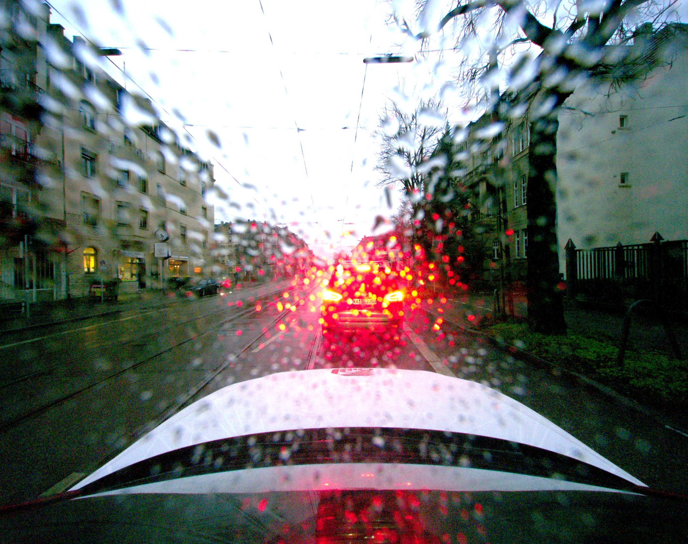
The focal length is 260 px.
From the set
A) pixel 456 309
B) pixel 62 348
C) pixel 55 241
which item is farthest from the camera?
pixel 55 241

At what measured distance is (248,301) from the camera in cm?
1423

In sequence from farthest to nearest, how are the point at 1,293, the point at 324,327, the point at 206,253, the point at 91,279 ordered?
the point at 206,253
the point at 91,279
the point at 1,293
the point at 324,327

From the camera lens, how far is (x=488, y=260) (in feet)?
70.5

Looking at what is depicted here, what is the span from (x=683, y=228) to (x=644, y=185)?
11.8 feet

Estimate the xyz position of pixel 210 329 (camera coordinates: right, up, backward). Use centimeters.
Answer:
(-394, -165, -734)

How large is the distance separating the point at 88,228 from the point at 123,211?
302cm

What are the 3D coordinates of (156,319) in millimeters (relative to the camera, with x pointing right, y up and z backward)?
(-6999, -1758, -9351)

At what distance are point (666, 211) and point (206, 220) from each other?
4424cm

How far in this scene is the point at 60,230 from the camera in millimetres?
16554

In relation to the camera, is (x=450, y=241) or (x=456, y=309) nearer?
(x=456, y=309)

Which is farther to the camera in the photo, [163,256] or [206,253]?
[206,253]

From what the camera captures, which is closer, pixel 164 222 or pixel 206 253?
pixel 164 222

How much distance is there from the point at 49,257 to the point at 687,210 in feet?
126

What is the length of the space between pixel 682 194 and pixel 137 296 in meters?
35.7

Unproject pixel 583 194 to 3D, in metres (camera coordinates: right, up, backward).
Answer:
(15.68, 4.97, -17.18)

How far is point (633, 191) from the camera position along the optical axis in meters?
17.4

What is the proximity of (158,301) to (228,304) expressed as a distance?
7.25 m

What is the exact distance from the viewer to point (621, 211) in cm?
1737

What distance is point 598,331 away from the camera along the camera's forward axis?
514cm

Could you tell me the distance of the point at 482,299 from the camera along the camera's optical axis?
483 inches

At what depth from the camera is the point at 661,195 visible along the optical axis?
1597 centimetres

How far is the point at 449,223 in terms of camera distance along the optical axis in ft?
63.7
